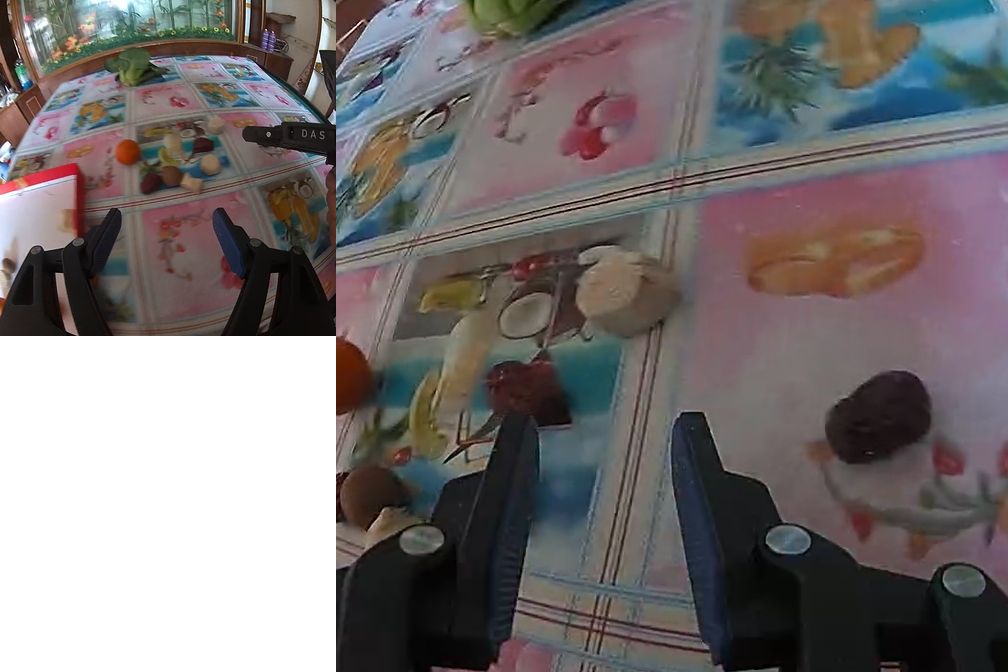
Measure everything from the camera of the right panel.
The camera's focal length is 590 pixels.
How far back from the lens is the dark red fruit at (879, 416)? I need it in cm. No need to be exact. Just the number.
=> 13
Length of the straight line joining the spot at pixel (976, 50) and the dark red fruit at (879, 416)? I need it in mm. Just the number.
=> 146
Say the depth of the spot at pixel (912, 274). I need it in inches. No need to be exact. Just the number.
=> 6
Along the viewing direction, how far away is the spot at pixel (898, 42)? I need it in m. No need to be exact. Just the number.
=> 0.20
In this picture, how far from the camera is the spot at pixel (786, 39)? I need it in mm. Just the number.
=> 224
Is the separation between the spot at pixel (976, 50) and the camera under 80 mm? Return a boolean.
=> False
